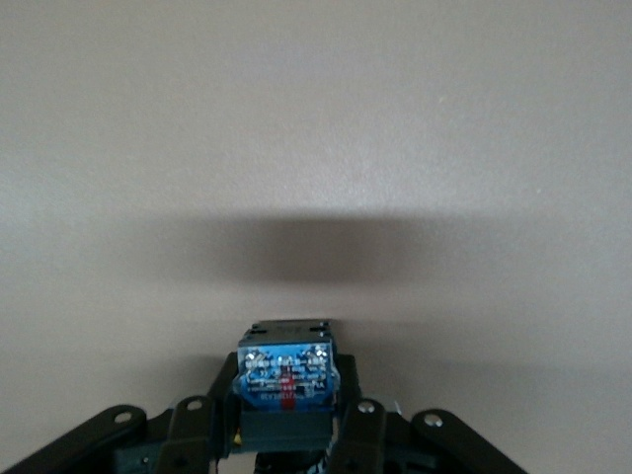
Find the depth of pixel 552,46.
=> 153 mm
Taking depth into account, what's the distance between pixel 455,200 and pixel 552,46?
=> 73 mm
Checking: how far is pixel 317,62 from my camera right now?
=> 160 mm
Between pixel 266,380 and pixel 374,222, which is nearer the lens?
=> pixel 266,380
Pixel 455,347 is how far from the camera?
=> 162 mm
whats closer to the camera pixel 351,438 or pixel 455,200
=> pixel 351,438
How far does pixel 266,380 sit from pixel 317,62?
=> 128 mm
